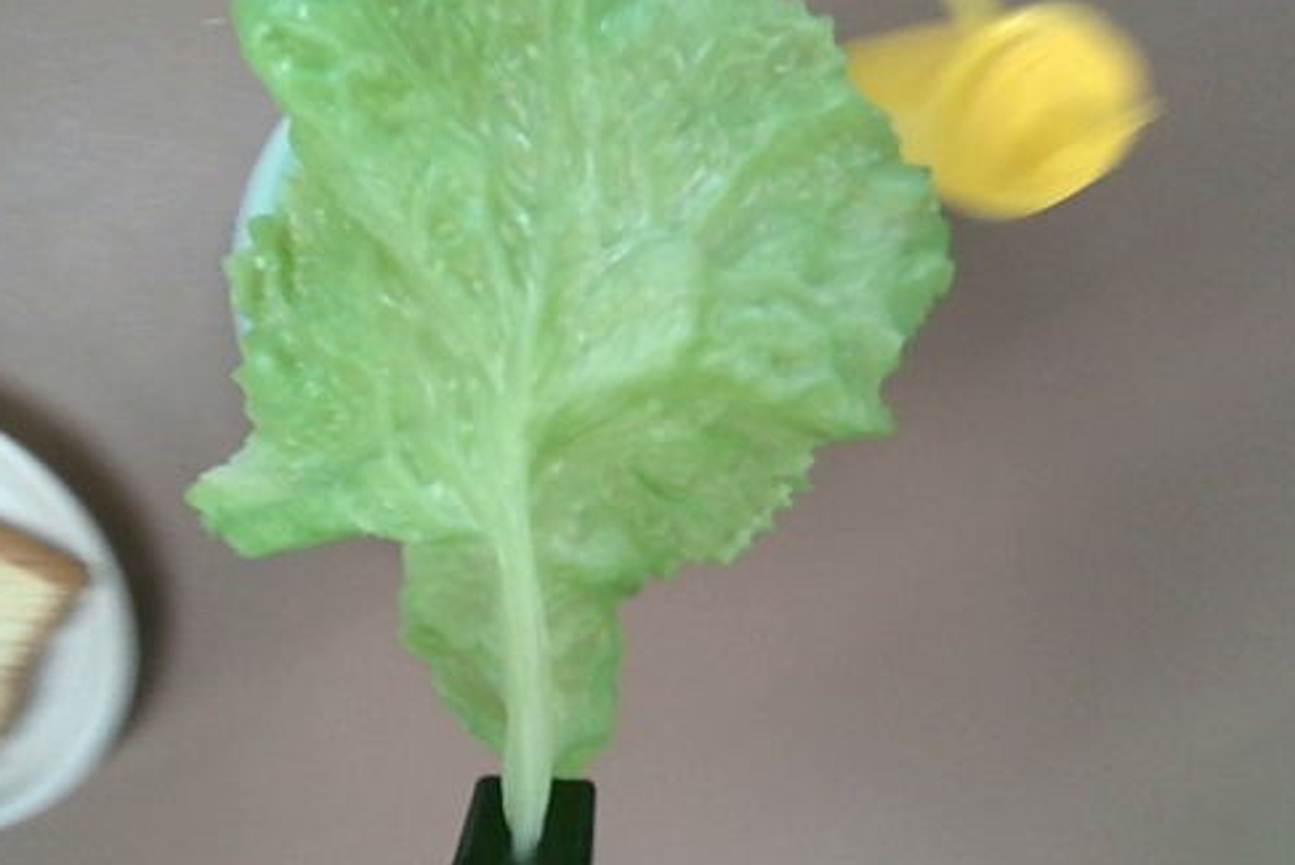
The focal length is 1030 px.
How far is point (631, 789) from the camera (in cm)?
46.9
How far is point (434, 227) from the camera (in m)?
0.145
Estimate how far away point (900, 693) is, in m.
0.463
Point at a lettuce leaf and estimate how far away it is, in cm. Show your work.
Location: (559, 360)
Edges: (253, 69), (773, 518)
Apparent size = √((773 − 253)² + (518 − 69)²) = 687 px
True size ≈ 10.1 cm
Depth = focal length × true size ÷ apparent size = 1030 × 10.1 ÷ 687 = 15.1 cm
